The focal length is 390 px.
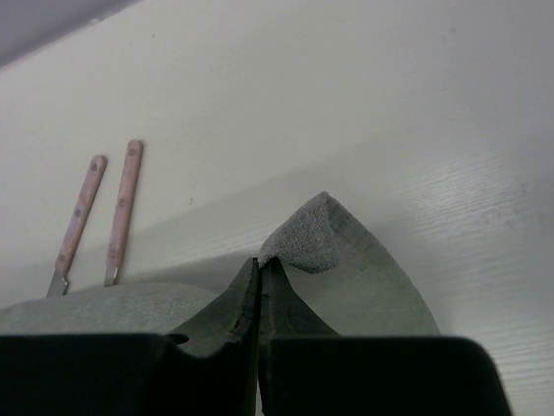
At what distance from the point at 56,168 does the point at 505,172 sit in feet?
1.274

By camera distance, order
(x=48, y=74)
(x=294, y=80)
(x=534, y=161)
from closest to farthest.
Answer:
(x=534, y=161) → (x=294, y=80) → (x=48, y=74)

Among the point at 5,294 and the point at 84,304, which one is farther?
the point at 5,294

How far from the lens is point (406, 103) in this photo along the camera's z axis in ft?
0.953

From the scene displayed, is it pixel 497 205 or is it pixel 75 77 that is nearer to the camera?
pixel 497 205

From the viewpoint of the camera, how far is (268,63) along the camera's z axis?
1.054 ft

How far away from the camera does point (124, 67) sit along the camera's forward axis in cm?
35.8

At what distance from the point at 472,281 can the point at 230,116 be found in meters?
0.226

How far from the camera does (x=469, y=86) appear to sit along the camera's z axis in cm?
27.9

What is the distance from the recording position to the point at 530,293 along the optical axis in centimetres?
26.2

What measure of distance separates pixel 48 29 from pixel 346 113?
0.301m

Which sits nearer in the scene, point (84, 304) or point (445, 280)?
point (445, 280)

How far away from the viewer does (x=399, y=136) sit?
29.0cm

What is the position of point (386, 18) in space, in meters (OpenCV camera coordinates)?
(0.084, -0.145, 0.297)

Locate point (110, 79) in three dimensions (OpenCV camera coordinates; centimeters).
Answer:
(-15.5, -11.9, 36.2)

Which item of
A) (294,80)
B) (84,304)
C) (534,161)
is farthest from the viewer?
(84,304)

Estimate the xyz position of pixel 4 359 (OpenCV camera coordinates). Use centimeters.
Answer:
(-2.3, 1.3, 3.3)

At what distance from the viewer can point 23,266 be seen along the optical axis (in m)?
0.379

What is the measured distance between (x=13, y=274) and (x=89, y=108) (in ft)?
0.600

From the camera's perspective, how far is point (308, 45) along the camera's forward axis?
12.31 inches

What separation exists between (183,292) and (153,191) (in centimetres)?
9.3

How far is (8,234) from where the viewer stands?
386 millimetres

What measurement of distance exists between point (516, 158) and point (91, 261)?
36.1 cm
